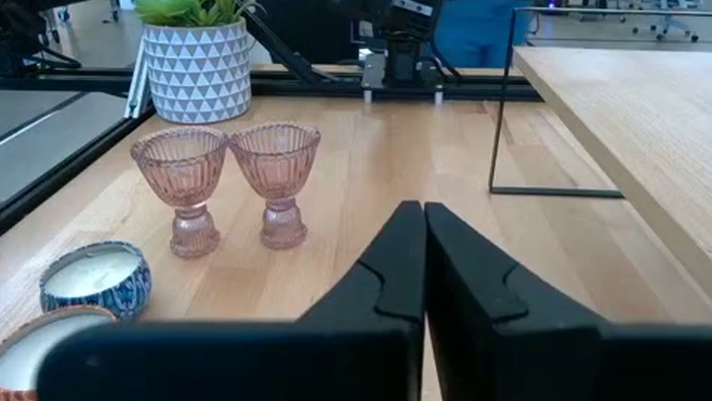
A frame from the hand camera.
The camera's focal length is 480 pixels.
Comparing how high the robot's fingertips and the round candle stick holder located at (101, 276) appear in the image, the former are higher.
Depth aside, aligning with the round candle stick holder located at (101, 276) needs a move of 19 cm to the left and 13 cm down.
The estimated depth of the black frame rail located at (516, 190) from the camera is 48 cm.
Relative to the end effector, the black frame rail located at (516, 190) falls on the right.
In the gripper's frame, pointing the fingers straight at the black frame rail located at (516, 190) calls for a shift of 12 cm to the right and 16 cm down.
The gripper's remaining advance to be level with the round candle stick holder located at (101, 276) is 16 cm.
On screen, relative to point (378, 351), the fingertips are higher.
